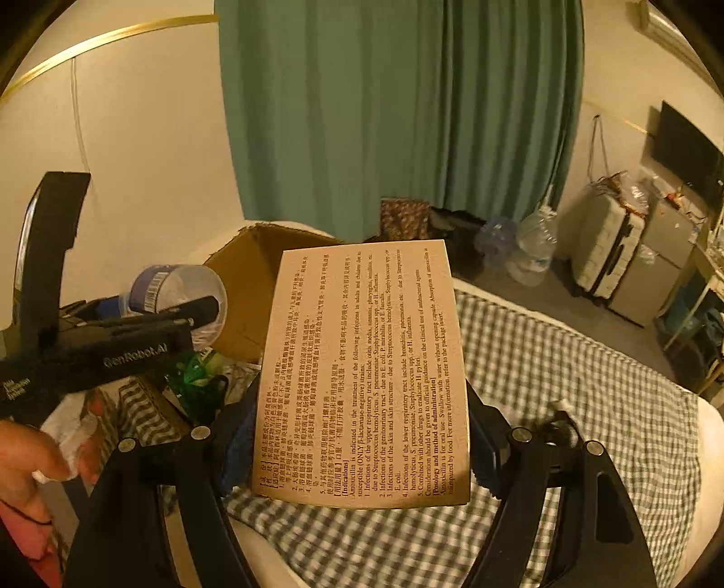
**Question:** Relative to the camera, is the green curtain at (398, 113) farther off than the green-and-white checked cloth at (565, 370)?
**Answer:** yes

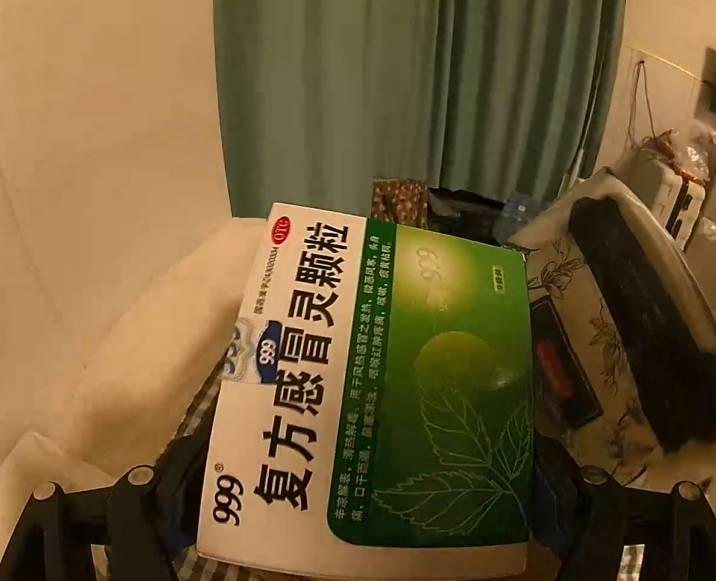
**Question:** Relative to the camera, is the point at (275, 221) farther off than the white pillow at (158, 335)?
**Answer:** no

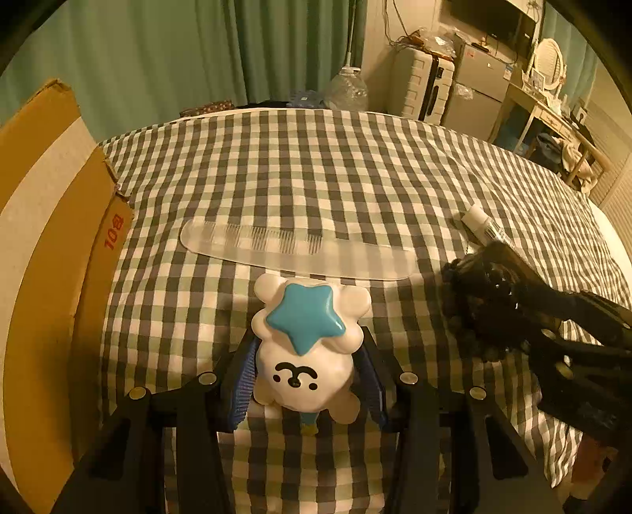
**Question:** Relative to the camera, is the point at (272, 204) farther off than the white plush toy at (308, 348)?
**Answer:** yes

